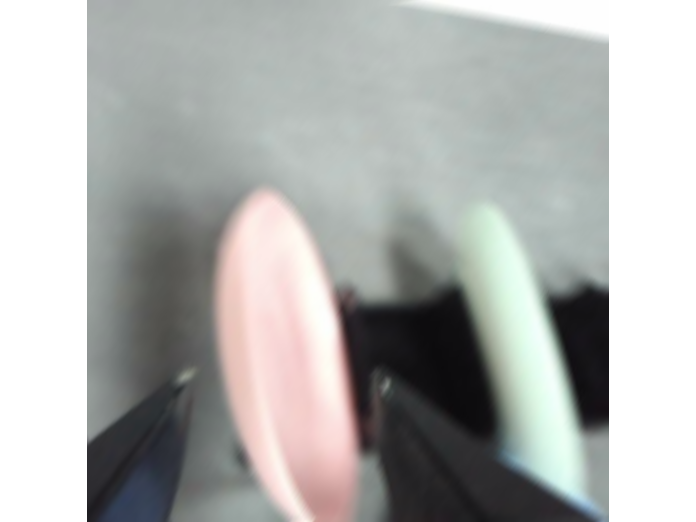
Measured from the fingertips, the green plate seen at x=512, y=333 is 18.7 centimetres away.
